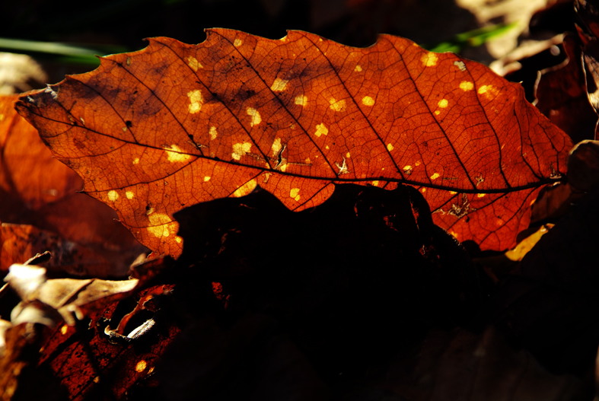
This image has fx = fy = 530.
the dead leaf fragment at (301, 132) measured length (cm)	12.5
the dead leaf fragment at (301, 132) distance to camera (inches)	4.8
